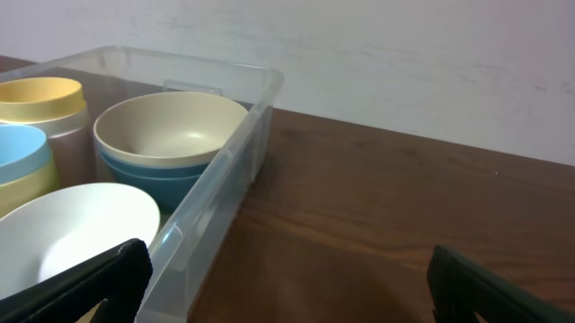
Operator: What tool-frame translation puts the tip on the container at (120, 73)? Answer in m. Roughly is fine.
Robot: 0.24 m to the left, 0.01 m up and 0.36 m forward.
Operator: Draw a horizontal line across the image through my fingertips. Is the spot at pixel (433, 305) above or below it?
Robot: Below.
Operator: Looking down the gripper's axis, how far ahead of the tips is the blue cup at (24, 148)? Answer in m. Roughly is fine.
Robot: 0.16 m.
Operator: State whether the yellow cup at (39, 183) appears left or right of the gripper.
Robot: Left.
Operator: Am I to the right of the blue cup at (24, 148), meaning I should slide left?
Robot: Yes.
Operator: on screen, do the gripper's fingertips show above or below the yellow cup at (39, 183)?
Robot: Below.
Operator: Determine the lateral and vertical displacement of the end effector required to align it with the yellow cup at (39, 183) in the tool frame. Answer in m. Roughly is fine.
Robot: 0.21 m to the left and 0.05 m down.
